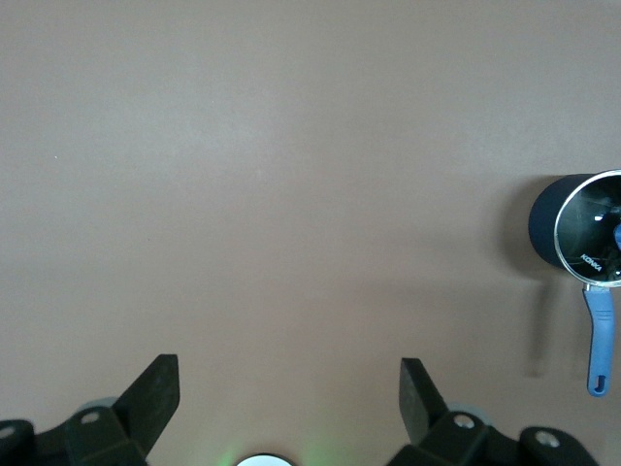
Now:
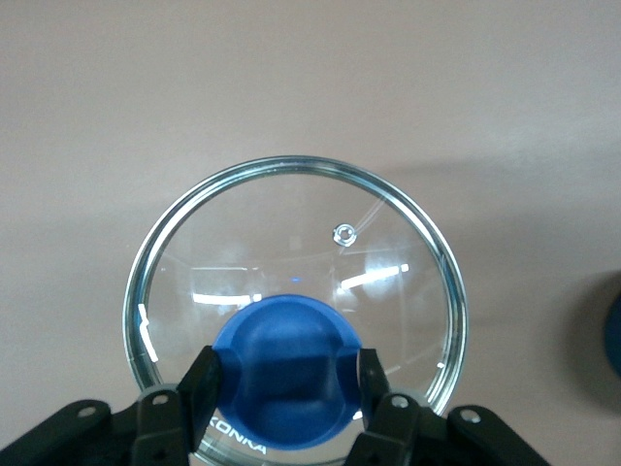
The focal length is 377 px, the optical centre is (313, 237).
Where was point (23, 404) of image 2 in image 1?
[107, 212]
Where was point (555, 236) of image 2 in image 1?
[511, 145]
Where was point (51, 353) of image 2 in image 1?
[138, 175]
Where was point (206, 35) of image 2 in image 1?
out of view
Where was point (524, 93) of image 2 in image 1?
[508, 45]
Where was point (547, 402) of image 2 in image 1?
[487, 259]
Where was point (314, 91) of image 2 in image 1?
[372, 15]
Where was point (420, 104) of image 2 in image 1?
[441, 39]
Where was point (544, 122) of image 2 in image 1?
[517, 67]
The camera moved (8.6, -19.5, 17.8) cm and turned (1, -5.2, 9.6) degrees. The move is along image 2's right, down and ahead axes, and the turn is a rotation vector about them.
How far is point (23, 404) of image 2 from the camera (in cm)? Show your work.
Same point in image 1: (107, 212)
Lens distortion: small
Without the rotation = (107, 212) rotated by (-1, 5.2, -9.6) degrees = (149, 250)
Shift in y = 250 - 404 = -154 px
Pixels from centre = 250 - 237 = 13 px
Depth = (focal length × move down - pixels from centre × move ahead) / shift = (377 × (-19.5) - 13 × 17.8) / (-154) = (-7351.5 - 231.4) / (-154) = -7582.9 / (-154) = 49.2 cm
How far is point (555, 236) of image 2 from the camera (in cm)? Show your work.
Same point in image 1: (511, 145)
Lens distortion: small
Without the rotation = (511, 145) rotated by (-1, 5.2, -9.6) degrees = (537, 111)
Shift in y = 111 - 236 = -125 px
Pixels from centre = 111 - 237 = -126 px
Depth = (focal length × move down - pixels from centre × move ahead) / shift = (377 × (-19.5) - (-126) × 17.8) / (-125) = (-7351.5 - (-2242.8)) / (-125) = -5108.7 / (-125) = 40.9 cm
